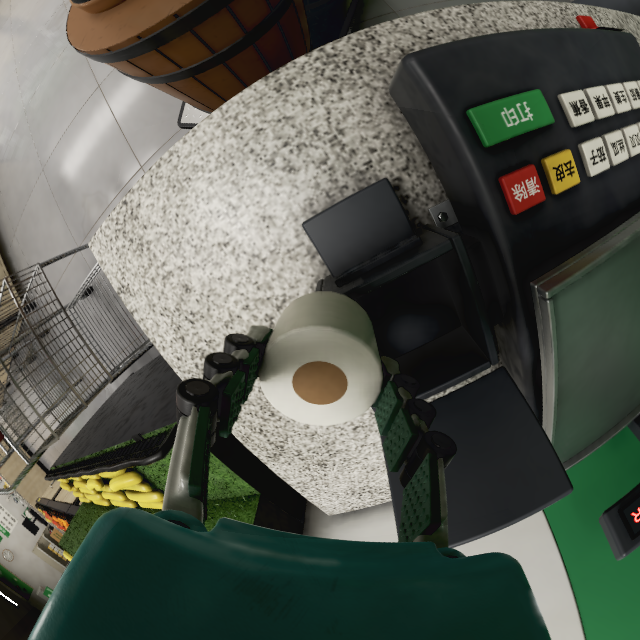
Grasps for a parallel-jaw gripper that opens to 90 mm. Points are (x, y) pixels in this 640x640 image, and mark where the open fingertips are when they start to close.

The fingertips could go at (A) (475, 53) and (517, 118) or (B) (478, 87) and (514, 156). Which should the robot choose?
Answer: B

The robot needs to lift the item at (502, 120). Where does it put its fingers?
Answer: [[495, 85], [527, 149]]

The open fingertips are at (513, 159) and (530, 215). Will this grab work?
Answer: Yes

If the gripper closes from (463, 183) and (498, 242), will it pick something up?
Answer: No

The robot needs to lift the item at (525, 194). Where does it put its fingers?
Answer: [[513, 158], [526, 218]]

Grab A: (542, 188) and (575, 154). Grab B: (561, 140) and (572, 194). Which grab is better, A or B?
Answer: B

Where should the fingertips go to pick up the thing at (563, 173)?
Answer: [[547, 138], [567, 202]]

